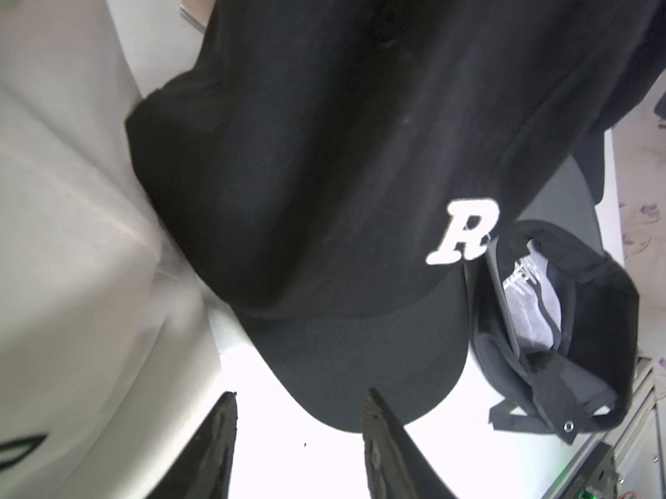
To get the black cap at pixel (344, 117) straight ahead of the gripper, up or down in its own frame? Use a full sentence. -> In the gripper's own frame, the vertical direction toward the black cap at pixel (344, 117) is up.
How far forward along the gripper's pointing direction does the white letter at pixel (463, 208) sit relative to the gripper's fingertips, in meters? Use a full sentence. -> Along the tool axis, the white letter at pixel (463, 208) sits beyond the tool tip by 0.047 meters.
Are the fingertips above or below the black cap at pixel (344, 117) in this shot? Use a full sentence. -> The fingertips appear below the black cap at pixel (344, 117) in the shot.
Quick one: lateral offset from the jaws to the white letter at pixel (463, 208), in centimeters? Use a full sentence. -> Compared with the fingertips, the white letter at pixel (463, 208) sits off to the side by 6.6 centimeters right.
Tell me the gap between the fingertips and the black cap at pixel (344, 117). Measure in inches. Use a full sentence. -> The gap between the jaw tips and the black cap at pixel (344, 117) is about 3.3 inches.
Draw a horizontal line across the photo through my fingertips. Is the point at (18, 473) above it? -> No.
